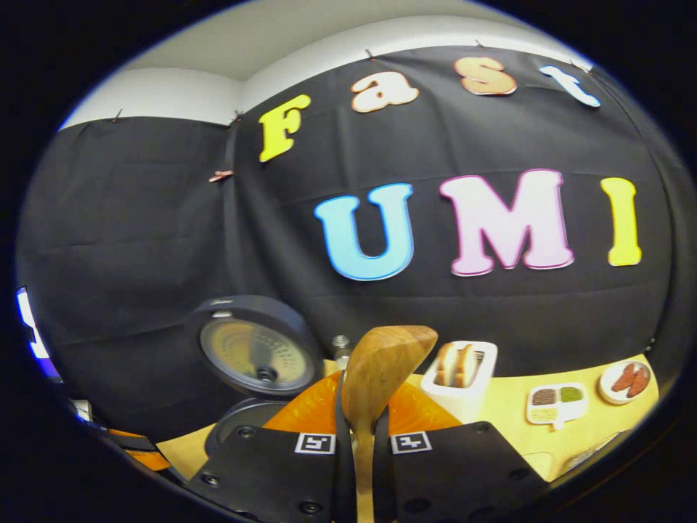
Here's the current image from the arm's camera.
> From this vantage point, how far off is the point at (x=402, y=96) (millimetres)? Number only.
583
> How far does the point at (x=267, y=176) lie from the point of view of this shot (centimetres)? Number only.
87.5
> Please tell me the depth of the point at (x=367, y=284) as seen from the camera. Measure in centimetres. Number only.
72.6
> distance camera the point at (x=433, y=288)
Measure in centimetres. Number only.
63.4
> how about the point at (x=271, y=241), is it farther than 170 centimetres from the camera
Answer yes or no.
no
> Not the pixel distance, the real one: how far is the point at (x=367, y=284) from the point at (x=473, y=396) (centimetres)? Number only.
49.4
